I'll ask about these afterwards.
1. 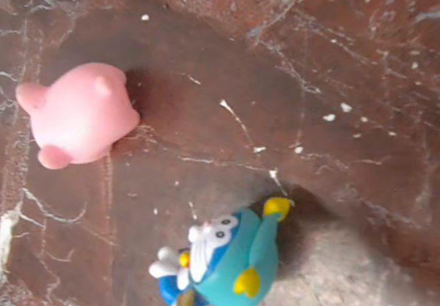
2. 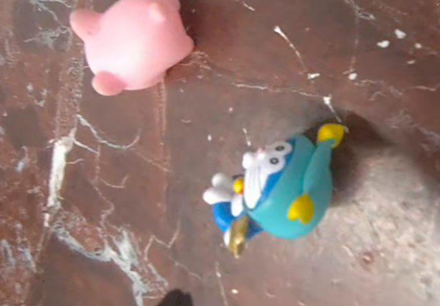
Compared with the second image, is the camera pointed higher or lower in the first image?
Higher.
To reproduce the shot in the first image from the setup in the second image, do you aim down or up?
Up.
